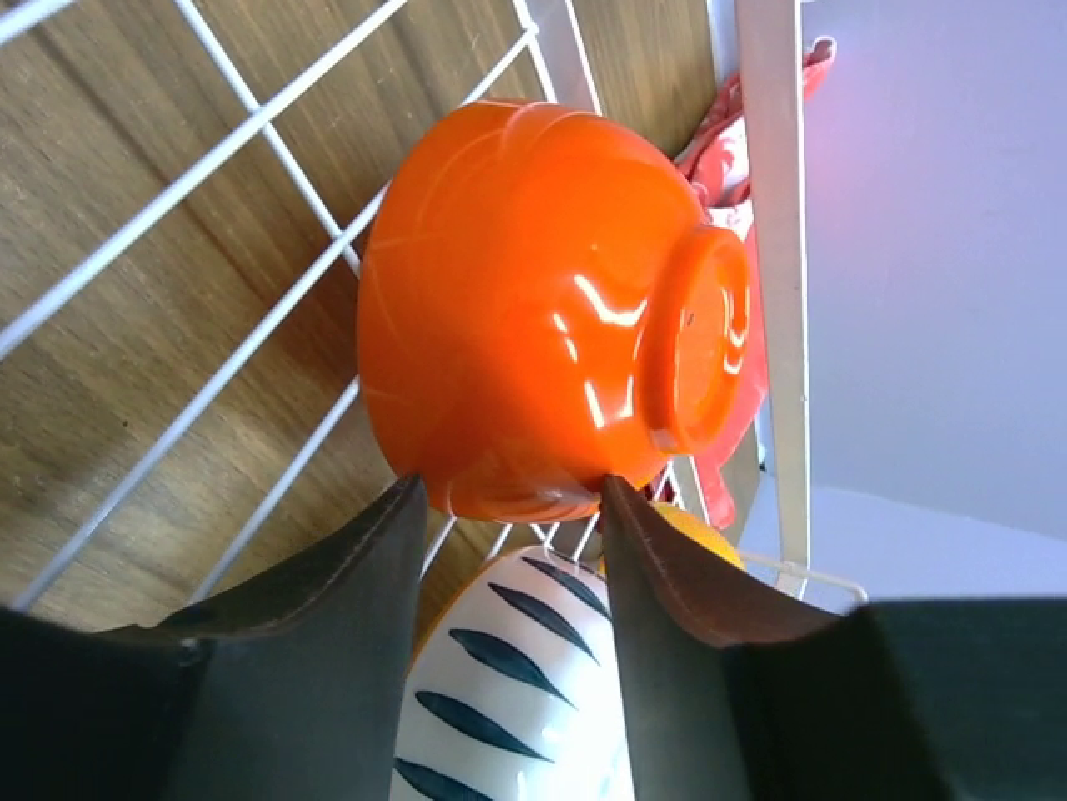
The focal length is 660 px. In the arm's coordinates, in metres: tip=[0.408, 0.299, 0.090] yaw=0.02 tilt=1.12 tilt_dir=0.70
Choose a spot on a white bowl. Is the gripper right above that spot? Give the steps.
White bowl: at (512, 701)
Spot straight below the gripper: (511, 490)
Offset right in the picture ≈ -0.005 m
Offset up in the picture ≈ -0.053 m
Picture right, in the arm's axes = (cos(yaw), sin(yaw)) = (cos(0.02), sin(0.02)) = (1.000, 0.020)
Picture up, in the arm's axes = (-sin(yaw), cos(yaw)) = (-0.020, 1.000)
Move = offset right * picture right + offset up * picture up = -0.005 * (1.000, 0.020) + (-0.053) * (-0.020, 1.000) = (-0.004, -0.053) m
New position = tip + move = (0.408, 0.299) + (-0.004, -0.053) = (0.404, 0.246) m
Distance to move = sqrt((-0.004)^2 + (-0.053)^2) = 0.053 m
Lined up (within 0.02 m)? 0.053 >= 0.02, so no
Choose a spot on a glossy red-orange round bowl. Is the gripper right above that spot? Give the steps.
Glossy red-orange round bowl: at (554, 309)
Spot straight below the gripper: (511, 490)
Offset right in the picture ≈ -0.006 m (measured parallel to the ground, though from here the point appears right of the landing spot)
Offset up in the picture ≈ 0.043 m
Picture right, in the arm's axes = (cos(yaw), sin(yaw)) = (cos(0.02), sin(0.02)) = (1.000, 0.020)
Picture up, in the arm's axes = (-sin(yaw), cos(yaw)) = (-0.020, 1.000)
Move = offset right * picture right + offset up * picture up = -0.006 * (1.000, 0.020) + 0.043 * (-0.020, 1.000) = (-0.007, 0.043) m
New position = tip + move = (0.408, 0.299) + (-0.007, 0.043) = (0.401, 0.342) m
Distance to move = sqrt((-0.007)^2 + 0.043^2) = 0.044 m
Lined up (within 0.02 m)? 0.044 >= 0.02, so no
